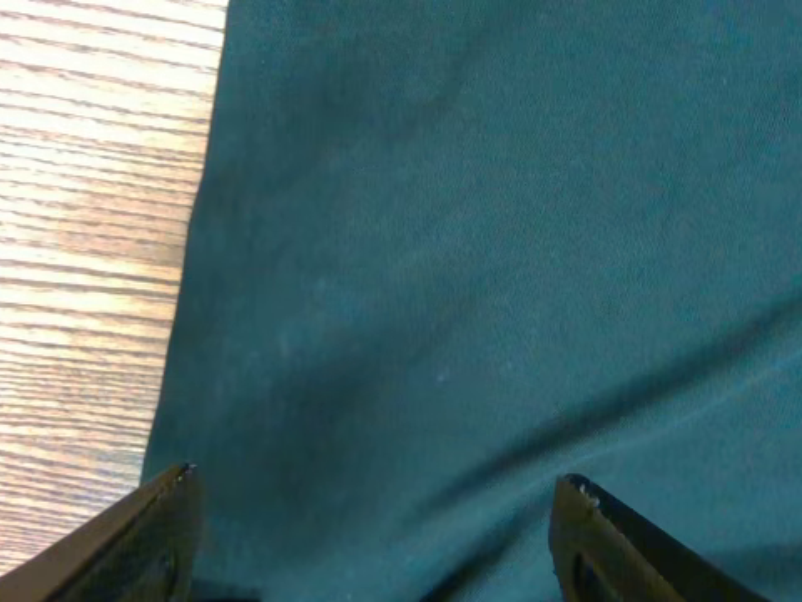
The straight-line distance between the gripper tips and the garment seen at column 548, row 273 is 13 centimeters.
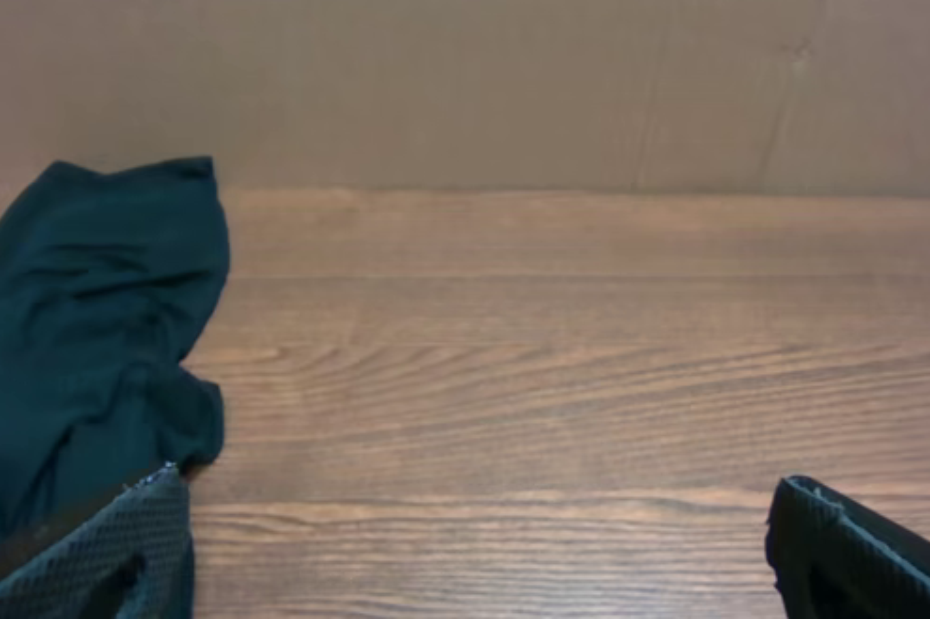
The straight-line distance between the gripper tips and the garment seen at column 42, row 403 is 31 centimeters.
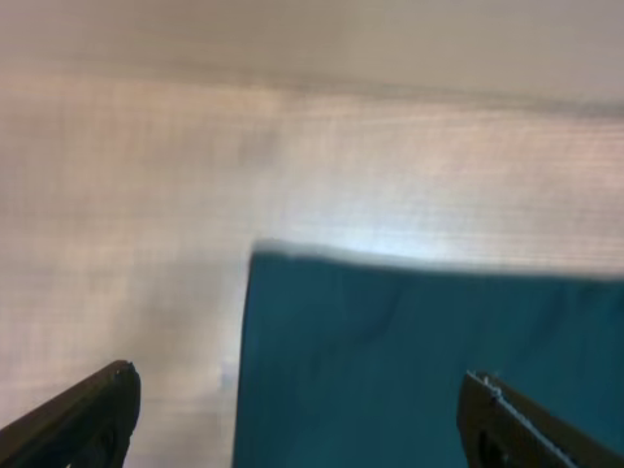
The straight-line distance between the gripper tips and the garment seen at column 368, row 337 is 25 centimeters.
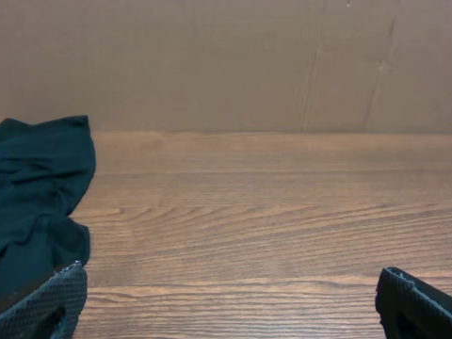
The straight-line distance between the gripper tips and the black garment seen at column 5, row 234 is 30 centimeters.
